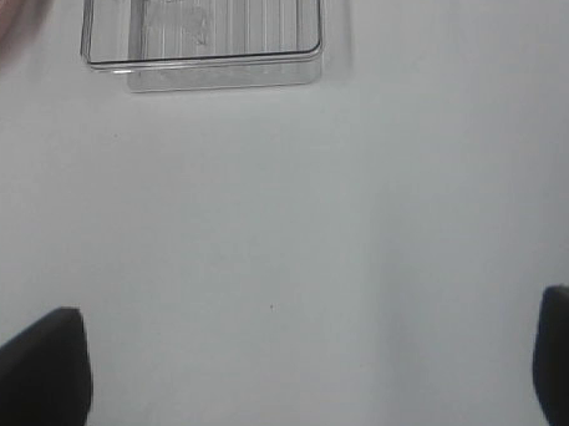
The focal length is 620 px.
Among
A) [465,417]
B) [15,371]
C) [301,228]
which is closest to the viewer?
[15,371]

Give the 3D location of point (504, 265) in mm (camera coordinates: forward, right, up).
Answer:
(342, 121, -29)

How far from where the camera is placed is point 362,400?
0.335 metres

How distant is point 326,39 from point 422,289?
0.532ft

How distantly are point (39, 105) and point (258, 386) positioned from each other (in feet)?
0.716

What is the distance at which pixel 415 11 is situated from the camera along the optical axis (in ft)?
1.241

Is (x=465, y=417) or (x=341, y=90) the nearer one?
(x=465, y=417)

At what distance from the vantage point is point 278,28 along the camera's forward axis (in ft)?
1.258

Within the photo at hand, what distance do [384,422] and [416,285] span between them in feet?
0.240

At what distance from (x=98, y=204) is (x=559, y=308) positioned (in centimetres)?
30.9

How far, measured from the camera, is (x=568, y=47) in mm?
363

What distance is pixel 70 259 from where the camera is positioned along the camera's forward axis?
36.9 cm

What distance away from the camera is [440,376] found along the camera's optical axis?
1.093ft

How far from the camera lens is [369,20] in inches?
14.97

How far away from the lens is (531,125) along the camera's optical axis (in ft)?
1.169

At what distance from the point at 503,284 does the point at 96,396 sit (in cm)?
23.0

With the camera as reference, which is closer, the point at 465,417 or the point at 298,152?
the point at 465,417

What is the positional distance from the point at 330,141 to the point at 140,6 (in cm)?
15.2

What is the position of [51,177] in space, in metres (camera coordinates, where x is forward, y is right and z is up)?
(0.381, -0.140, 0.022)

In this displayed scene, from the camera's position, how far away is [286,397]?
340 millimetres

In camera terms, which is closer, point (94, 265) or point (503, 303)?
point (503, 303)

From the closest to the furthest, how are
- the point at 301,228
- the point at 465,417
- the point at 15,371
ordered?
the point at 15,371 < the point at 465,417 < the point at 301,228

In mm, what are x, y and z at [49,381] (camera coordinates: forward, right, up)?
(105, -38, -27)
